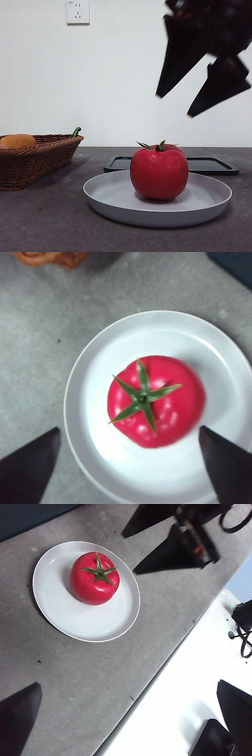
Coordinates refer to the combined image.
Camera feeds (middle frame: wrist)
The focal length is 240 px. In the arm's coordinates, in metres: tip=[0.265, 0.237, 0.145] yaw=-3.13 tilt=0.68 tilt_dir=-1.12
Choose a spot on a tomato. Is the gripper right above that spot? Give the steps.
Tomato: pixel (155, 400)
Where the gripper would land: (156, 434)
Error right in the image: about 0.000 m
Error up in the image: about 0.025 m
Image right, in the arm's axes = (cos(yaw), sin(yaw)) = (cos(-3.13), sin(-3.13)) = (-1.000, -0.012)
Image up, in the arm's axes = (-sin(yaw), cos(yaw)) = (0.012, -1.000)
Move = error right * image right + error up * image up = 0.000 * (-1.000, -0.012) + 0.025 * (0.012, -1.000) = (0.000, -0.025) m
New position = tip + move = (0.265, 0.237) + (0.000, -0.025) = (0.265, 0.212) m
Distance to move = sqrt(0.000^2 + (-0.025)^2) = 0.025 m
Lined up (within 0.02 m)? 0.025 >= 0.02, so no
